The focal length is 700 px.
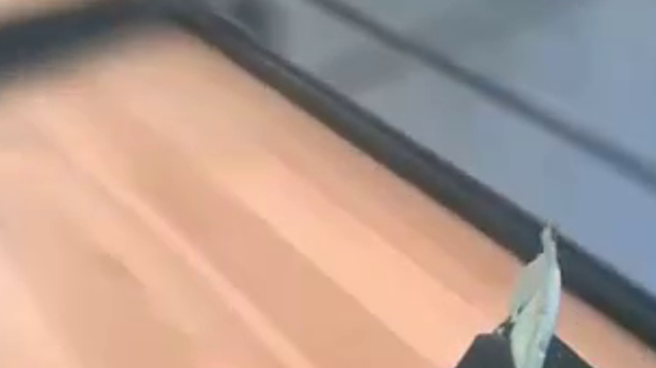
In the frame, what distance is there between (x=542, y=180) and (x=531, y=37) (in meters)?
0.809

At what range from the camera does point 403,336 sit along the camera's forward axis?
39.5 centimetres

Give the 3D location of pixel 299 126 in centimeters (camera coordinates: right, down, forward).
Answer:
(-1.9, -4.4, 56.5)

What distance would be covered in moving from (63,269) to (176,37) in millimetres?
297

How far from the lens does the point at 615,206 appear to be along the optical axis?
1.804m

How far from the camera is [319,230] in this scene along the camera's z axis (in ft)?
1.539

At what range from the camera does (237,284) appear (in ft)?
1.427

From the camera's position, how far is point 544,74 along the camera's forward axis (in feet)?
7.576

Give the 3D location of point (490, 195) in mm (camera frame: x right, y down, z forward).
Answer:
(109, 8, 463)

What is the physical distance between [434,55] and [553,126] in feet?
1.740

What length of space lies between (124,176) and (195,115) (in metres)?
0.087

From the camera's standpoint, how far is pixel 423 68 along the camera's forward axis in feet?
7.907

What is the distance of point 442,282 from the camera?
42.7cm

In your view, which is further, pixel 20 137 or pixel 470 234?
pixel 20 137

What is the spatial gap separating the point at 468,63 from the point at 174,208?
2.019 meters

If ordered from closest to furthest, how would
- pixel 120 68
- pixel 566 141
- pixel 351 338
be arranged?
pixel 351 338 → pixel 120 68 → pixel 566 141

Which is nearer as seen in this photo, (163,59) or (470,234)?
(470,234)

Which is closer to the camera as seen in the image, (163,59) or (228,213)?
(228,213)

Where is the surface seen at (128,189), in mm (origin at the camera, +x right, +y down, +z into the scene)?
(-134, 5, 512)

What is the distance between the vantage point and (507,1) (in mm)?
2749

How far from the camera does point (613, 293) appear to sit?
0.394 meters

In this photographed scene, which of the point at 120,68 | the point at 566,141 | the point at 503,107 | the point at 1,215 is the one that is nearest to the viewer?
the point at 1,215

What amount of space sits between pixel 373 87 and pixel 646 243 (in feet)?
3.406
